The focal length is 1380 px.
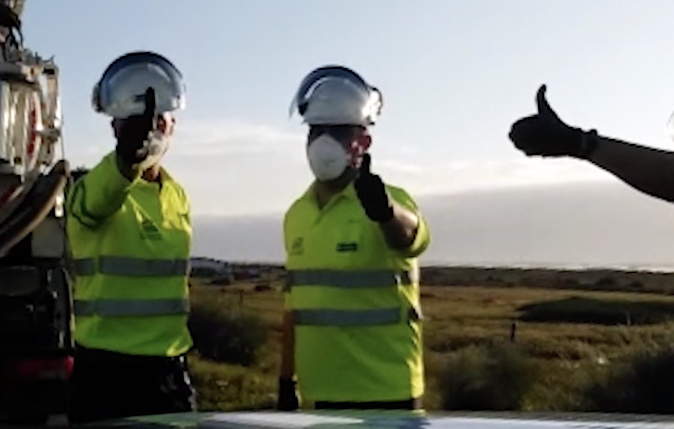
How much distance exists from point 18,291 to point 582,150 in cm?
643

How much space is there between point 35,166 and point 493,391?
7.59 meters

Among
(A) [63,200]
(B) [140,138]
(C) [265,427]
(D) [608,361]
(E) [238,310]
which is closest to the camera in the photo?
(C) [265,427]

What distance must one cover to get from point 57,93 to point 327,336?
5157 millimetres

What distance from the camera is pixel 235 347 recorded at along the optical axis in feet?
62.6

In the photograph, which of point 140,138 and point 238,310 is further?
point 238,310

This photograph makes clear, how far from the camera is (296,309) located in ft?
17.8

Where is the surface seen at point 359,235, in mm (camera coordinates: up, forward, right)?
(-83, 5331, 87)

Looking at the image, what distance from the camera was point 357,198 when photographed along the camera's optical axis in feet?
17.4

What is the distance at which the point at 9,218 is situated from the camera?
9041 millimetres

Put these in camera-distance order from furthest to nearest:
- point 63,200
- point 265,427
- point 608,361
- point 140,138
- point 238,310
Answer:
point 238,310, point 608,361, point 63,200, point 140,138, point 265,427

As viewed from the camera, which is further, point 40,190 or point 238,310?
point 238,310

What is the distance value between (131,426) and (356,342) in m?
2.55

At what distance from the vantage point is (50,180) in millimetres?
9284

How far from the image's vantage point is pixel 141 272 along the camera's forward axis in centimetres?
558

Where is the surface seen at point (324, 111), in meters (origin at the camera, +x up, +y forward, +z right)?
(0.41, 5.51, -0.05)

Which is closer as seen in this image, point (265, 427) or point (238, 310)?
point (265, 427)

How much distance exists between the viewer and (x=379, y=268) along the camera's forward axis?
17.5 feet

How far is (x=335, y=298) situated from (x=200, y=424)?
100.0 inches

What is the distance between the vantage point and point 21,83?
363 inches

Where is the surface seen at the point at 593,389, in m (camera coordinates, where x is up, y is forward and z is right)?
(-1.83, 14.42, 2.67)

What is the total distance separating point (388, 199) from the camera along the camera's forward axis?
5124 millimetres

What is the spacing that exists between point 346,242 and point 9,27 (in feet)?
16.4
